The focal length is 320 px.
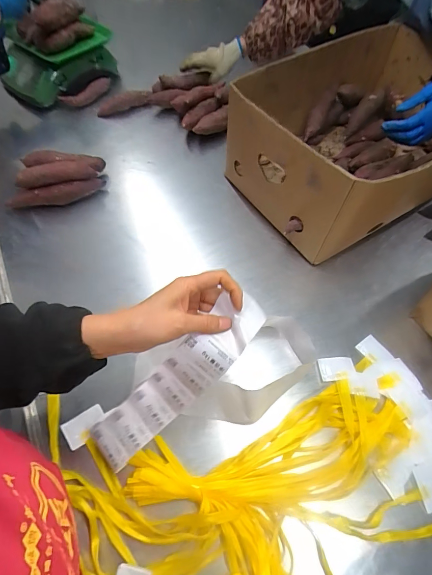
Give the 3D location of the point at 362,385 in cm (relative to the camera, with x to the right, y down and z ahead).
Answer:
(24.0, 16.0, 52.7)

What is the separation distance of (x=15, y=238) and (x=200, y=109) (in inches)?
22.44

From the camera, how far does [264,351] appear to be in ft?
1.844

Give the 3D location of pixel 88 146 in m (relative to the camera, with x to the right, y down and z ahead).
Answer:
(-0.375, -0.414, 0.950)

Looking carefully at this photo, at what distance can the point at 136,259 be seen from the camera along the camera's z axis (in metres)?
0.669

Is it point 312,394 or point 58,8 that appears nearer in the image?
point 312,394

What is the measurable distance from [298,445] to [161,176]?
0.654 metres

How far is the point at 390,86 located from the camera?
0.828 m

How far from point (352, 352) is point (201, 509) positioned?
0.342 meters

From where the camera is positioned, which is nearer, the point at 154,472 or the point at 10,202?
the point at 154,472

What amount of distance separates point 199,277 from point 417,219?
0.627 m

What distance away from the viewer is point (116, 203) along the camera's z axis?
29.91 inches

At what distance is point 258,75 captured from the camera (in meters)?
0.674

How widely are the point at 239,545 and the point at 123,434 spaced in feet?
0.669

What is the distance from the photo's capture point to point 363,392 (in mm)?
521

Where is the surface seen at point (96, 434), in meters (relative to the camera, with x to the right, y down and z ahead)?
(-0.164, 0.202, 0.442)

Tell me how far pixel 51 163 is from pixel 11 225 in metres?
0.159

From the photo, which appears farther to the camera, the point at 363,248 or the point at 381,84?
the point at 381,84

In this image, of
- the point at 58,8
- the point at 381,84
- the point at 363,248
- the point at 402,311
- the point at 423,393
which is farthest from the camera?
the point at 381,84

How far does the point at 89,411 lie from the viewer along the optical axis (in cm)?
50.3

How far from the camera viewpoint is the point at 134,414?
0.432 m

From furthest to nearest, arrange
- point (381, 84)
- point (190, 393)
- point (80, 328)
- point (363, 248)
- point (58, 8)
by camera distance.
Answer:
point (381, 84) → point (58, 8) → point (363, 248) → point (190, 393) → point (80, 328)

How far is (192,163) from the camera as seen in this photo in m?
0.817
